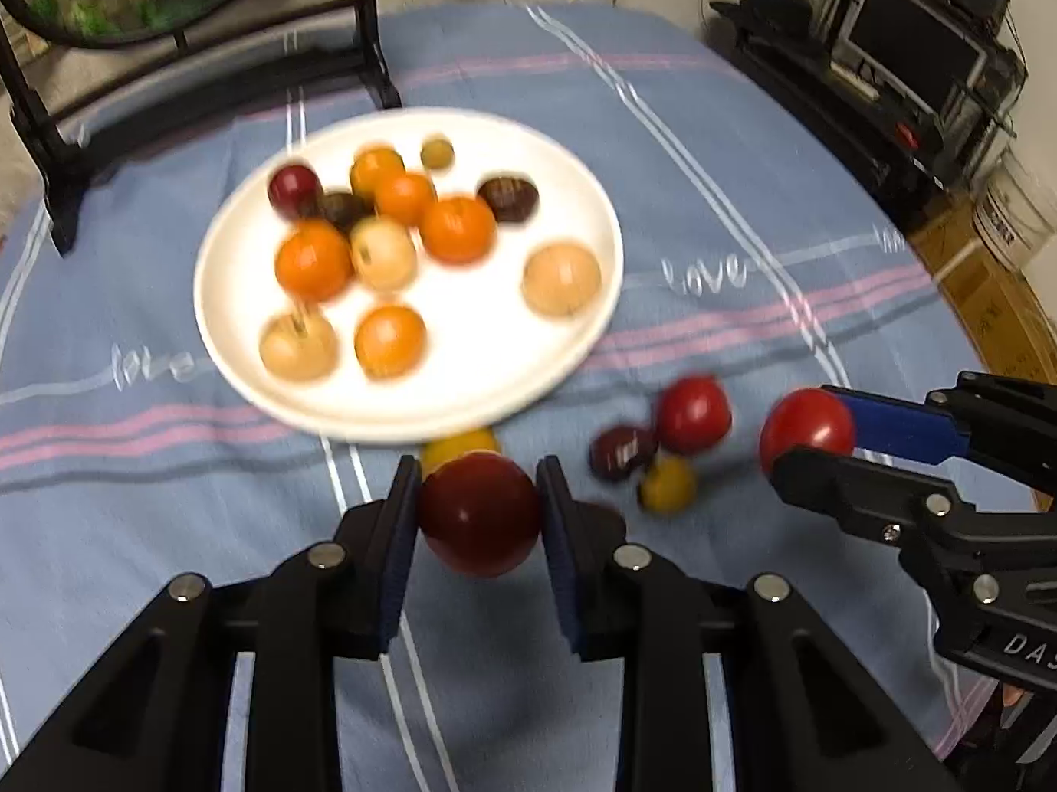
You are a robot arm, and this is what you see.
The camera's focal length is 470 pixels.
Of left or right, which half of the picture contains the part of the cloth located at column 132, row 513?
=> left
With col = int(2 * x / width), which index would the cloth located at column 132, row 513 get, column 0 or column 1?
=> column 0
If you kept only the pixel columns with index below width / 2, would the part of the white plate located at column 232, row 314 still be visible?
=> yes
